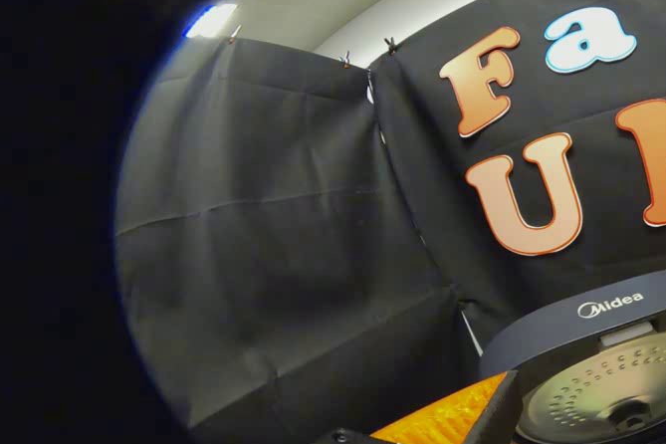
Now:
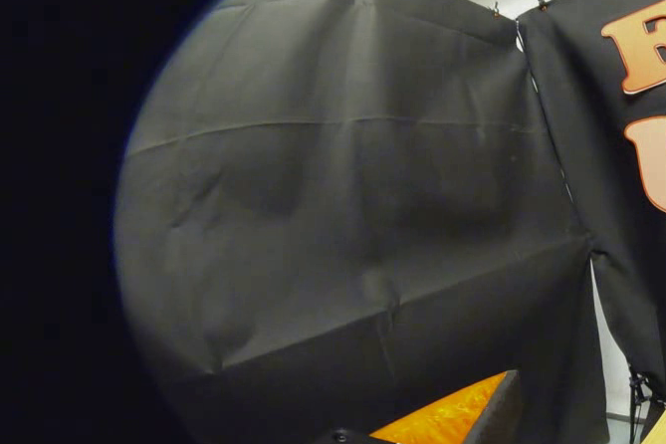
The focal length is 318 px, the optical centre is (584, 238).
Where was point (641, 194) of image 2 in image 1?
[492, 238]
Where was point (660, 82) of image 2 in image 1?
[492, 120]
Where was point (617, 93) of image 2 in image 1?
[455, 137]
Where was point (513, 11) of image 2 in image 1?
[366, 58]
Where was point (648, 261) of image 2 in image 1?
[515, 301]
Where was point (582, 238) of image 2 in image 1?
[446, 289]
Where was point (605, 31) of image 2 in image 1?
[443, 72]
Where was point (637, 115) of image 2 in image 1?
[475, 158]
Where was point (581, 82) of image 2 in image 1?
[426, 128]
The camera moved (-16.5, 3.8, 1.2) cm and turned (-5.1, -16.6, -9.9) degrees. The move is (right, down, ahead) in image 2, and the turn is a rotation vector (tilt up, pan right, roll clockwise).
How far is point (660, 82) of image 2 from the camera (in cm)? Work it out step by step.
In image 1: (492, 120)
Lens distortion: too large to triangulate
Depth by eye ≈ 79.1 cm
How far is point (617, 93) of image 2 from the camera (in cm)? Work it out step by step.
In image 1: (455, 137)
Lens distortion: too large to triangulate
Depth by eye ≈ 88.5 cm
